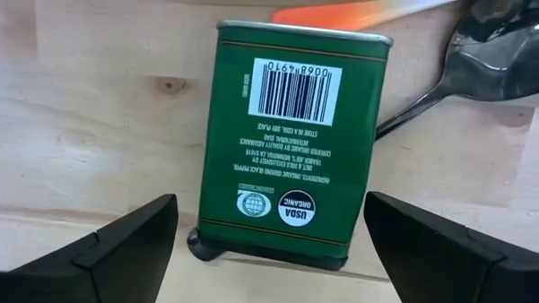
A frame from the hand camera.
<question>tool tip to the dark spoon at pixel 491,54, distance please</question>
<answer>about 9.6 centimeters</answer>
<question>Is the fingertip distance to the green tin at pixel 289,142 shorter than 4 centimeters? Return a boolean.</question>
<answer>true</answer>
